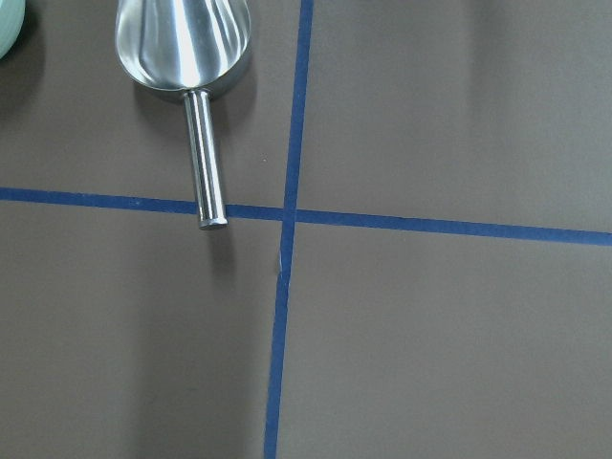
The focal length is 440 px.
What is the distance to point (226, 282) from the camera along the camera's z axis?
34.1 cm

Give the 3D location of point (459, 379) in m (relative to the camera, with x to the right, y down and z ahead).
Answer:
(0.115, 0.114, 0.335)

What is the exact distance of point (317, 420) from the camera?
1.095 feet

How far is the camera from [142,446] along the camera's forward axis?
0.334m

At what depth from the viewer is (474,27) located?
35.1 centimetres

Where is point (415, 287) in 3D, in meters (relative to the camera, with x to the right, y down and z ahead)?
(0.083, 0.045, 0.339)

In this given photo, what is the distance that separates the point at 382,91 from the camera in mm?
348

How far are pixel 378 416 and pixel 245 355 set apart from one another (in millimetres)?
111

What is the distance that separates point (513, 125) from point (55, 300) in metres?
0.380

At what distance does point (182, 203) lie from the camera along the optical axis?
0.345 m

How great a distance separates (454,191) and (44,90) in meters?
0.334

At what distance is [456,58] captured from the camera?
350 millimetres

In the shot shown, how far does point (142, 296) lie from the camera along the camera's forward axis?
1.117ft

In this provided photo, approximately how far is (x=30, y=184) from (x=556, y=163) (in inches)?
16.19

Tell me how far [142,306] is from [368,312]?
0.173 metres

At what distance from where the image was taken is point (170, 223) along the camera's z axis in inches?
13.53

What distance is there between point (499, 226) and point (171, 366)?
27.4cm

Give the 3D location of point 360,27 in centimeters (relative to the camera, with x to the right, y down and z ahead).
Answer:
(4.2, -16.0, 35.2)
